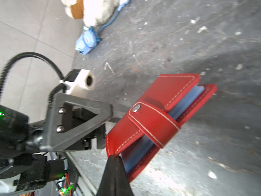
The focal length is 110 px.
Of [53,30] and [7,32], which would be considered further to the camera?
[53,30]

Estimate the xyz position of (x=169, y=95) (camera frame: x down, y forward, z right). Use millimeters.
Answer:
(-2, 96, 31)

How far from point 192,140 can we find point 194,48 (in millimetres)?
139

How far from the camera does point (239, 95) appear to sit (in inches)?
6.20

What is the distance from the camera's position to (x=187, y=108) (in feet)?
0.312

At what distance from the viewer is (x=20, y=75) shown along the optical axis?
479mm

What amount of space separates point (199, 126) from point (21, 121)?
0.279 meters

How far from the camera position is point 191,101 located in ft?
0.318

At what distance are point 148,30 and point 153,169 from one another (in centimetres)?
27.7

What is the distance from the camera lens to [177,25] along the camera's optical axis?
0.751ft

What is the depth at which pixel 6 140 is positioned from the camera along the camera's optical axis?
0.134 metres

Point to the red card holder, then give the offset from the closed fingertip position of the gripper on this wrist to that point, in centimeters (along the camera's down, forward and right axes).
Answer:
(175, 86), offset (-5.9, 0.5, 5.1)

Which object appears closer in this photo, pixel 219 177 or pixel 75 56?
pixel 219 177

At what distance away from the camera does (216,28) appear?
0.615ft

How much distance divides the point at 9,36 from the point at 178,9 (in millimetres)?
701

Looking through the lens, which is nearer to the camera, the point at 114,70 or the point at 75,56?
the point at 114,70

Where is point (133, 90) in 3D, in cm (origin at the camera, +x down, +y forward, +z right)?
(-1.8, 26.4, 0.5)

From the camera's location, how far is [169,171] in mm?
185
